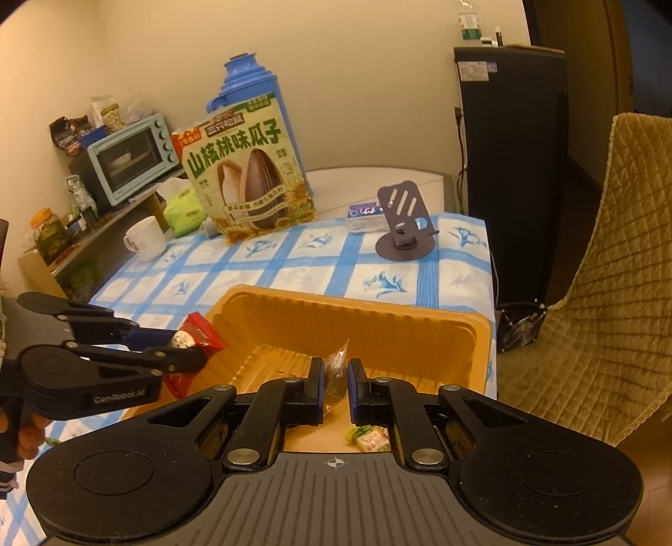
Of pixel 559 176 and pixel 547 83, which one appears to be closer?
pixel 547 83

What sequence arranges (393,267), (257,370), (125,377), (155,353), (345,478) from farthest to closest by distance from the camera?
(393,267) → (257,370) → (155,353) → (125,377) → (345,478)

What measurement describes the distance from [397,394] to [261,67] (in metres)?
0.66

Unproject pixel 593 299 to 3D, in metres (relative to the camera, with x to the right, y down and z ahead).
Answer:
(0.581, 0.020, 0.531)

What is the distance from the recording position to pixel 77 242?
890mm

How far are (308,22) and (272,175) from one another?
0.81 meters

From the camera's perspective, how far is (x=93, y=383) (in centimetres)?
11.7

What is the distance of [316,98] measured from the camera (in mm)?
1017

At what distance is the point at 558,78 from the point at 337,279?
74.7 centimetres

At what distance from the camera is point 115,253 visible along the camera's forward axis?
1.33 m

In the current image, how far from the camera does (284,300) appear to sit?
12.32 inches

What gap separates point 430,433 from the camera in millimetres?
65

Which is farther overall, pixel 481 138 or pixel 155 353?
pixel 481 138

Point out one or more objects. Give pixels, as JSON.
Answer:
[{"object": "clear-wrapped snack", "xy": [336, 370]}]

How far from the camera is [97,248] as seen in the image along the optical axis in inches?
48.40

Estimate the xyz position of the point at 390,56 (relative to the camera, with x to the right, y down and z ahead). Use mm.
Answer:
(187, -793, 839)

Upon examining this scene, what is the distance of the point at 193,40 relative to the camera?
0.92m

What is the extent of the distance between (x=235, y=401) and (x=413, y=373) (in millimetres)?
222
